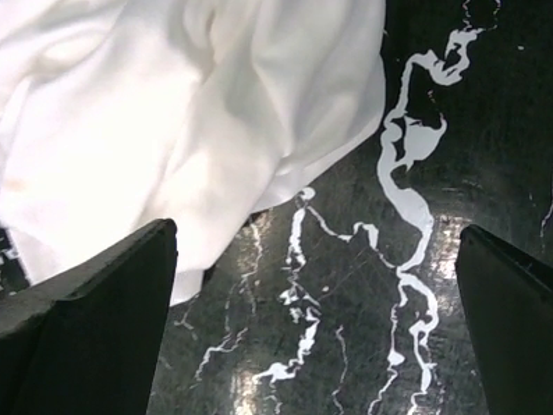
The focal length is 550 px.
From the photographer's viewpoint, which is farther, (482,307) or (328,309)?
(328,309)

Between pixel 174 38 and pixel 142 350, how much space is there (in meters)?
0.090

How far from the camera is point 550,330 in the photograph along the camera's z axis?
0.283 feet

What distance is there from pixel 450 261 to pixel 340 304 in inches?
2.04

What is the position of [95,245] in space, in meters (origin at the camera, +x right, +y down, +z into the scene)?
(-0.069, 0.014, 0.217)

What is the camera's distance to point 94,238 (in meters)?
0.215

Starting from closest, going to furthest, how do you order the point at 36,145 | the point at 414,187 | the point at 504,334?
the point at 504,334, the point at 36,145, the point at 414,187

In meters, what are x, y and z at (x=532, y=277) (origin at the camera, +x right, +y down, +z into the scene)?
(0.048, 0.013, 0.099)

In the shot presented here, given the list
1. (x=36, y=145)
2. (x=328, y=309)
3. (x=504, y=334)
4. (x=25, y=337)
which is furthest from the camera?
(x=328, y=309)

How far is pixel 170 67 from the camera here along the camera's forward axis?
0.167 meters

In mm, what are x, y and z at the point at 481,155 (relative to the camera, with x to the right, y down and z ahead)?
(77, -19, 198)

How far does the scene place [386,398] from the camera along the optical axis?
0.248 metres

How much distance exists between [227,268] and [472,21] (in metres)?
0.147

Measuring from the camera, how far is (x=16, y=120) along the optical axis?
197 mm

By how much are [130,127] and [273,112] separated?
4.8 cm

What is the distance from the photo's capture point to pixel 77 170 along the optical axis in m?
0.193

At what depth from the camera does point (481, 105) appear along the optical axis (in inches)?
7.57

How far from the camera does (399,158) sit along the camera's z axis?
20.9 cm

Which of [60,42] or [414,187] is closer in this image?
[60,42]

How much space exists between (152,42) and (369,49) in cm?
6.9

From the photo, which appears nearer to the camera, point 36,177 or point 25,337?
point 25,337

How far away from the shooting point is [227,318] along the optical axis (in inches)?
10.30

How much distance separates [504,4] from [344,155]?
0.079 metres
